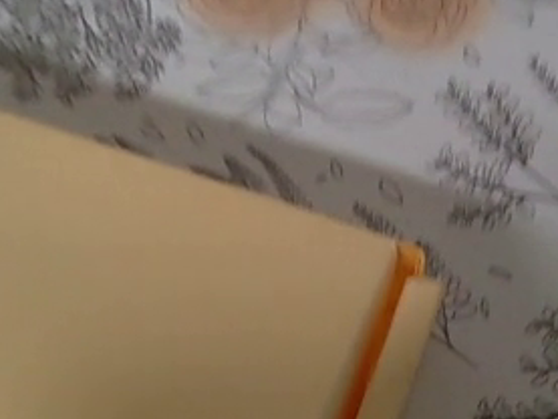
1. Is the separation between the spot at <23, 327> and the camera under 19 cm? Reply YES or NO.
YES
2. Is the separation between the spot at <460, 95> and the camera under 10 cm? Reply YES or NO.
NO
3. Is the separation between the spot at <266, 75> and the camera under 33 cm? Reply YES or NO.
YES
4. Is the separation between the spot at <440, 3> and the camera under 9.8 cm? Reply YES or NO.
NO
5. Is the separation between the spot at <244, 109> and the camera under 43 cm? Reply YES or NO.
YES
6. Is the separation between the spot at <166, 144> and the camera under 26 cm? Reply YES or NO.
YES
